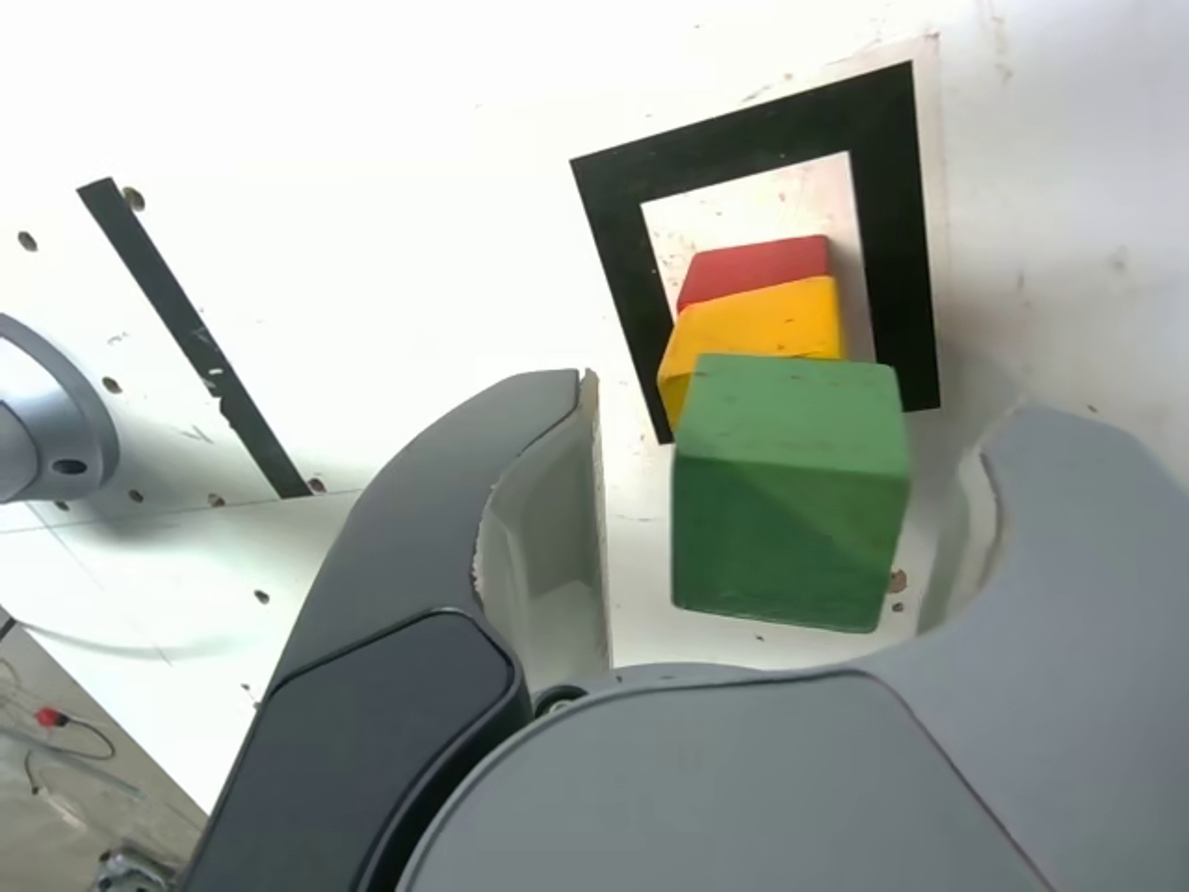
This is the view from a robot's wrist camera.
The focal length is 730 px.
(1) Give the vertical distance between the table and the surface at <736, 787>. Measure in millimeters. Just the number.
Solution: 192
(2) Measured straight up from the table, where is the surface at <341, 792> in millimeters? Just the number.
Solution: 197
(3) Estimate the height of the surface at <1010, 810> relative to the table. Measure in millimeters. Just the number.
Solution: 190
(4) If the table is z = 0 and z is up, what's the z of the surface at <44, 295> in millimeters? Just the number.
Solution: 0
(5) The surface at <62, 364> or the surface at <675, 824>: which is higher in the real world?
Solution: surface at <675, 824>
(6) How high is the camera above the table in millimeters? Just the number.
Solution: 224
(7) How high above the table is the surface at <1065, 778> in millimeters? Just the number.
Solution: 187
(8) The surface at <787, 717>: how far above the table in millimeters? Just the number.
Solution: 186
